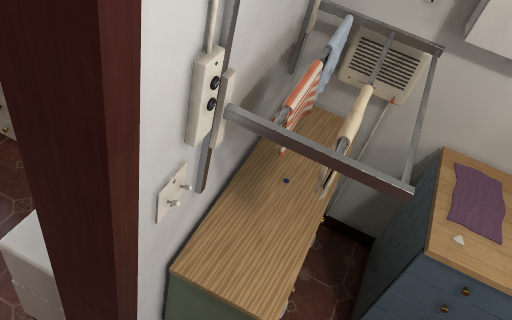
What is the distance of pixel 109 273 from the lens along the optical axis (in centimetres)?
87.1

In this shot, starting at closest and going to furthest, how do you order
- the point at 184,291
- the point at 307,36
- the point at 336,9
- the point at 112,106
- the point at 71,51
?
the point at 71,51 → the point at 112,106 → the point at 184,291 → the point at 336,9 → the point at 307,36

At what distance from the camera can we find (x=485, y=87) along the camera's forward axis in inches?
64.74

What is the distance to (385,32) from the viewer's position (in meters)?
1.463

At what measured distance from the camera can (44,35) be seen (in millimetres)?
511

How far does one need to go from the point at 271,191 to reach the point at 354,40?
67.8 cm

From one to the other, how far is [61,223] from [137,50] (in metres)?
0.438

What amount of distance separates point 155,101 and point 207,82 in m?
0.136

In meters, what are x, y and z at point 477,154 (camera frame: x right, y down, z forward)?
(0.976, -0.024, 1.829)

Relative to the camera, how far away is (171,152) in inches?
35.06

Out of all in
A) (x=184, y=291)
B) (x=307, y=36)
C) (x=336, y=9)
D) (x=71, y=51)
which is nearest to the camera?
(x=71, y=51)

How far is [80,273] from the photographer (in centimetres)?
93.8

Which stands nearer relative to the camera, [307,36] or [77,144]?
[77,144]

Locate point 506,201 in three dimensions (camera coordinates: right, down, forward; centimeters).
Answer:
(100.8, 16.7, 167.1)

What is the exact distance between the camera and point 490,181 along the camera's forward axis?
173.2 cm

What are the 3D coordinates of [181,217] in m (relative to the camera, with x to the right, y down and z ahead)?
(-0.215, 0.166, 1.199)

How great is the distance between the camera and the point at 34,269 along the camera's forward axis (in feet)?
4.552

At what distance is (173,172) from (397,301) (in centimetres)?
118.4

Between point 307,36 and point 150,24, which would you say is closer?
point 150,24

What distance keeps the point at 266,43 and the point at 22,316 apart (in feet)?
5.166

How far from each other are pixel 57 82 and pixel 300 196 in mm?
1120

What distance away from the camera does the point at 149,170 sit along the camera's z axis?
2.695ft
